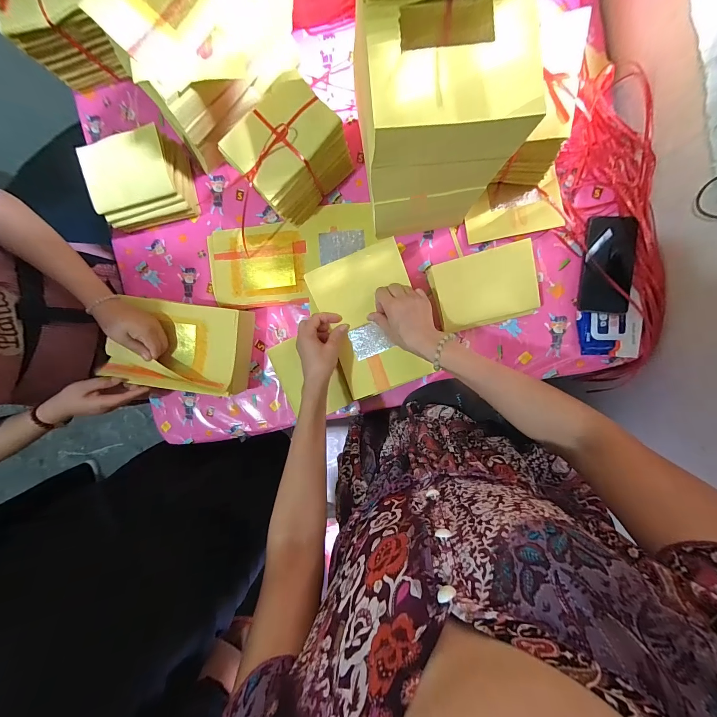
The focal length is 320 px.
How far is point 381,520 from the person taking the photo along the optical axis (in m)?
0.289

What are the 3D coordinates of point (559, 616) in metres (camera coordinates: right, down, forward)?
(0.113, 0.144, 0.178)

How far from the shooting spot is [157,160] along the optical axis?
0.538m

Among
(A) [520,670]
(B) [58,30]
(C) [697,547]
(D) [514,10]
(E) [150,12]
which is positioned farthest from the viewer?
(B) [58,30]

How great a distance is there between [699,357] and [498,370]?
14.12 inches

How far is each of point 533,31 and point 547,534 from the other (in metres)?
0.434

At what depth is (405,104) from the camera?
0.300 metres

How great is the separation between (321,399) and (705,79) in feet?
2.231

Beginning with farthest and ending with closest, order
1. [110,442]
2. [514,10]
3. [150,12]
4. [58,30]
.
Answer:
[110,442]
[58,30]
[150,12]
[514,10]

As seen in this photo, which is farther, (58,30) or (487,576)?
(58,30)

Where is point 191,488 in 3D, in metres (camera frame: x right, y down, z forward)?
(-0.303, 0.236, 0.575)

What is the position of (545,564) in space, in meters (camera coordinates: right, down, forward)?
(0.118, 0.130, 0.200)

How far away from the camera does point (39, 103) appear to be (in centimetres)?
142.7

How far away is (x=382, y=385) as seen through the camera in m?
0.550

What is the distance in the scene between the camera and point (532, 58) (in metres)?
0.297

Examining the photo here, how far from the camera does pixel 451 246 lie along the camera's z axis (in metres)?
0.595

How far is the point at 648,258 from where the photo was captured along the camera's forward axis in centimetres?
53.2

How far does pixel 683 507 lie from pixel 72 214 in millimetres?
1584

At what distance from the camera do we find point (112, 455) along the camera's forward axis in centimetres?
149.3

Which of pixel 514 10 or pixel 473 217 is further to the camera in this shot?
pixel 473 217

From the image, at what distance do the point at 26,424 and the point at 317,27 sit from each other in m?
0.881

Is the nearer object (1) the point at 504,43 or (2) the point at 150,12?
(1) the point at 504,43

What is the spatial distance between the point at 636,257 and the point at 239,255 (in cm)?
72.6
